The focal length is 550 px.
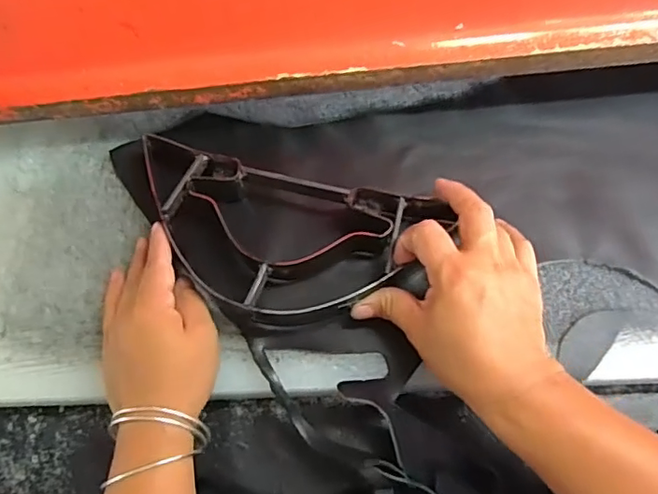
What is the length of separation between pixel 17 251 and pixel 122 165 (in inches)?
4.46

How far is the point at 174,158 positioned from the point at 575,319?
0.327 metres

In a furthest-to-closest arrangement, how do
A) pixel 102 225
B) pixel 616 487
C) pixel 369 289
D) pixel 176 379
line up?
pixel 102 225 → pixel 369 289 → pixel 176 379 → pixel 616 487

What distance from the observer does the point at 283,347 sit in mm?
413

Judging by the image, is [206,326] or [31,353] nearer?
[206,326]

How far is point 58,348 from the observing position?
41.8 cm

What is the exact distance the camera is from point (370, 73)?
0.425m

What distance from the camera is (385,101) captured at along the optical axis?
0.491m

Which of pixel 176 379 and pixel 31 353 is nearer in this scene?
pixel 176 379

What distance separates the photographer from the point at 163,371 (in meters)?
0.353

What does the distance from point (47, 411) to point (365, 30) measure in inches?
15.29

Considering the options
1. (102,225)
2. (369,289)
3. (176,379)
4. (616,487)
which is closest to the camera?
(616,487)

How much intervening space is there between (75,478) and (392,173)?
0.342 meters

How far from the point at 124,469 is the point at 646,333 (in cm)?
36.4

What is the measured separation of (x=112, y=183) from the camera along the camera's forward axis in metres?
0.469

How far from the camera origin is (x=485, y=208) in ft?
1.219

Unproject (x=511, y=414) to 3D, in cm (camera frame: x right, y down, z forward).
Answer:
(10.4, 9.6, 33.0)

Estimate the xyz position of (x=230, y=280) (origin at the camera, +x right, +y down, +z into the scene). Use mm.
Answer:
(-78, 26, 433)

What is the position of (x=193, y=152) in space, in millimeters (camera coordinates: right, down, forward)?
(-110, -76, 442)

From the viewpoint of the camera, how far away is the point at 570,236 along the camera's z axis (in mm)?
435

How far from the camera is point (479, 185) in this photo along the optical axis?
17.92 inches

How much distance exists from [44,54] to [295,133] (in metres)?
0.209

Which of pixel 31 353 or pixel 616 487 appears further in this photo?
pixel 31 353
